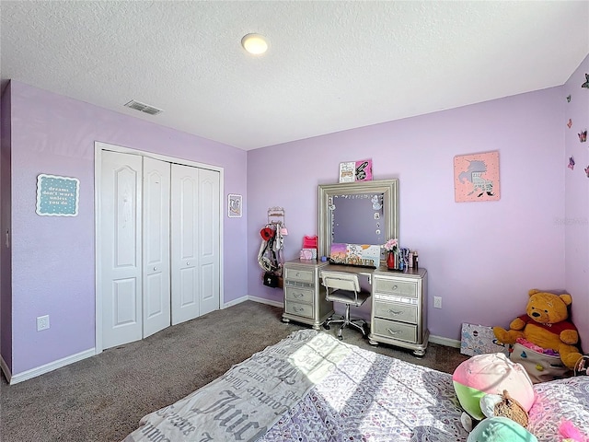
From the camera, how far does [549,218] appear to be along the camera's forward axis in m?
2.27

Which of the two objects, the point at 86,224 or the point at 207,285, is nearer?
the point at 86,224

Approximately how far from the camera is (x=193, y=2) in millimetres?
1369

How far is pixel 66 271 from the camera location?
2.40 metres

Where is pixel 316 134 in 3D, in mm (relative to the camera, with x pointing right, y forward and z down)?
(301, 3561, -1197)

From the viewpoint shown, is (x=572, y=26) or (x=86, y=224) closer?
(x=572, y=26)

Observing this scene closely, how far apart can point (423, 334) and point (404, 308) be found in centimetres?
34

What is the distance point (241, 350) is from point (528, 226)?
300 cm

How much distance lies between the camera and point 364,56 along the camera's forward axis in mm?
1814

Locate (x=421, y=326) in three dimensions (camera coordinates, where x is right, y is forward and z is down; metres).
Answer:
(1.23, 2.50, 1.03)

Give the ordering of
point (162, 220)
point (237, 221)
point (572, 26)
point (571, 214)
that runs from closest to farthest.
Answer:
1. point (572, 26)
2. point (571, 214)
3. point (162, 220)
4. point (237, 221)

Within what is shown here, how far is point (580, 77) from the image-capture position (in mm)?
1909

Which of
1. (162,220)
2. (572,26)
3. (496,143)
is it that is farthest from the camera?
(162,220)

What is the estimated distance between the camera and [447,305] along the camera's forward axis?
2.73 m

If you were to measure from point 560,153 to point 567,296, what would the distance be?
122 cm

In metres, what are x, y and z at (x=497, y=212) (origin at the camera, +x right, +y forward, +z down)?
(1.96, 2.48, -0.08)

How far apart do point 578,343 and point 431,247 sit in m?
1.26

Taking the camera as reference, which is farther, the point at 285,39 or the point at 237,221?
the point at 237,221

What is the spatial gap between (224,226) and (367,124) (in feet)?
8.15

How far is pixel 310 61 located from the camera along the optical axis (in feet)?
6.14

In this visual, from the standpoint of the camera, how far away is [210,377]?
220 centimetres

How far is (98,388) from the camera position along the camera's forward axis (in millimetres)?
2064

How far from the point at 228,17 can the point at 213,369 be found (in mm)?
2668
